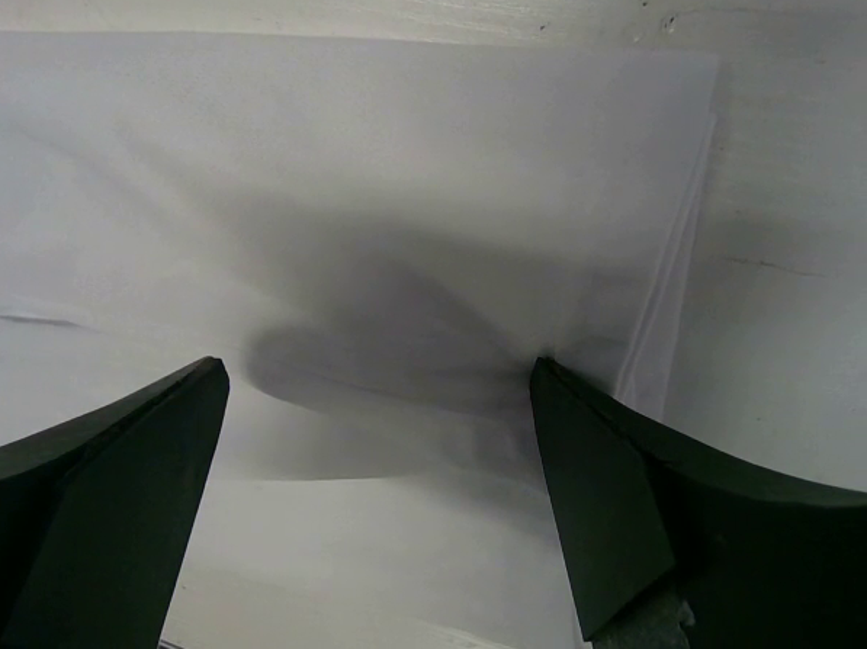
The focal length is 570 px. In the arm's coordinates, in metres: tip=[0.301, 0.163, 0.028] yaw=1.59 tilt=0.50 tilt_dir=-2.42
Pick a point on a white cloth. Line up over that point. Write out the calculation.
White cloth: at (375, 224)
Spot straight below the gripper: (399, 341)
Gap right in the picture ≈ -0.006 m
Gap up in the picture ≈ 0.035 m
Picture right, in the arm's axes = (cos(yaw), sin(yaw)) = (cos(1.59), sin(1.59)) = (-0.019, 1.000)
Picture up, in the arm's axes = (-sin(yaw), cos(yaw)) = (-1.000, -0.019)
Move = gap right × picture right + gap up × picture up = -0.006 × (-0.019, 1.000) + 0.035 × (-1.000, -0.019) = (-0.035, -0.007) m
Target = tip + move = (0.301, 0.163) + (-0.035, -0.007) = (0.266, 0.156) m
Length of the move = √((-0.035)² + (-0.007)²) = 0.036 m
Lined up before the move (within 0.02 m)? 0.036 ≥ 0.02, so no
